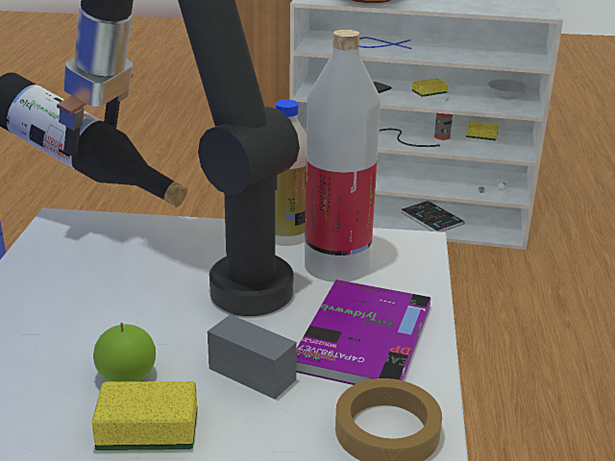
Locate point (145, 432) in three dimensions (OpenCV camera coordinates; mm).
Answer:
(-154, 192, 809)

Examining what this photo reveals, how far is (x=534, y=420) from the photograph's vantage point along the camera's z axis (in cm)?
212.2

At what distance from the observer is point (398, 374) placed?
90.6 centimetres

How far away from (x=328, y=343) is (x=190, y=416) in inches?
7.94

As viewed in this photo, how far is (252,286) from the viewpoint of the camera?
3.333 ft

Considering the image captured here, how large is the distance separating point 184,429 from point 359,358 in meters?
0.217

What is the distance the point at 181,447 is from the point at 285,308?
0.264 meters

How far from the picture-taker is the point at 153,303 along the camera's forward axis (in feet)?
3.420

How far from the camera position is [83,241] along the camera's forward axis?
1.176 meters

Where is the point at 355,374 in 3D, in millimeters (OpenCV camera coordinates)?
(50, 152, 905)

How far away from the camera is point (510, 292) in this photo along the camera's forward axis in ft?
8.660

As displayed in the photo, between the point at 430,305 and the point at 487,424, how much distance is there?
1.166 meters

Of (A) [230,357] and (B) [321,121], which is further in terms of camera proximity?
(B) [321,121]

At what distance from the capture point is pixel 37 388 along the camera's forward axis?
898 millimetres

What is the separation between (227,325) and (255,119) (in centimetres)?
22.7

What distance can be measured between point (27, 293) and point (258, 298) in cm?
29.4

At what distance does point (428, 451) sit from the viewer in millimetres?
813

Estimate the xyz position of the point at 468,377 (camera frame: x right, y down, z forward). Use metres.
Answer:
(0.427, 0.391, 2.265)

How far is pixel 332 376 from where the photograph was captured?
0.918 metres
